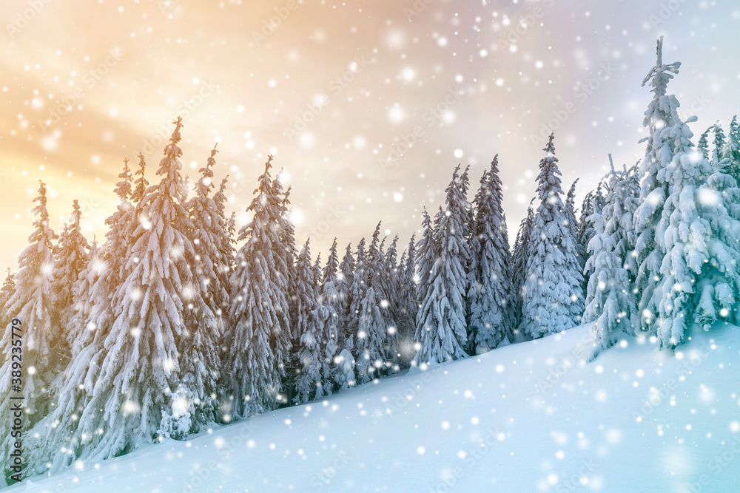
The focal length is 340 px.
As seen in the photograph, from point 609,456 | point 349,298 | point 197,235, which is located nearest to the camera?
point 609,456

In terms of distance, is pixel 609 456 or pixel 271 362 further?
pixel 271 362

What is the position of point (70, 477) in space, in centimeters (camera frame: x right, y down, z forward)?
(-959, 742, 1104)

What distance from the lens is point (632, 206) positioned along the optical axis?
480 inches

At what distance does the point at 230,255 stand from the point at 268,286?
4026 mm

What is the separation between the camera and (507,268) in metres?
25.6

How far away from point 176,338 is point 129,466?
5.78 metres

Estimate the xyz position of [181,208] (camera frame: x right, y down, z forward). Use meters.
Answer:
(-9.33, -1.87, 17.06)

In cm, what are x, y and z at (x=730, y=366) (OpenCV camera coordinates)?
(788, 263, 752)

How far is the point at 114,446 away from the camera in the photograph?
13.0 meters

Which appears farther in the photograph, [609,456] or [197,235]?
[197,235]

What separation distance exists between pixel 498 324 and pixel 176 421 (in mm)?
19721

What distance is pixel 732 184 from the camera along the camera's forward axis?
9.88m

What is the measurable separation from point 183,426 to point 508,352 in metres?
14.5

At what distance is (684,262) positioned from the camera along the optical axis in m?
8.98

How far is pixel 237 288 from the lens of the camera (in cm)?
1916

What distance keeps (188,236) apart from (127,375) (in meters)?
6.94

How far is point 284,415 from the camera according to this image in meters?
16.5

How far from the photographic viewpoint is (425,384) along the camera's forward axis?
15703 mm

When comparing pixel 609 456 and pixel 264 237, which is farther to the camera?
pixel 264 237

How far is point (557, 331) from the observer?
76.3 ft

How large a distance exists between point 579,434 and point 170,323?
15.5 meters

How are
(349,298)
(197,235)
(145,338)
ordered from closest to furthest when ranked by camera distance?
(145,338) → (197,235) → (349,298)
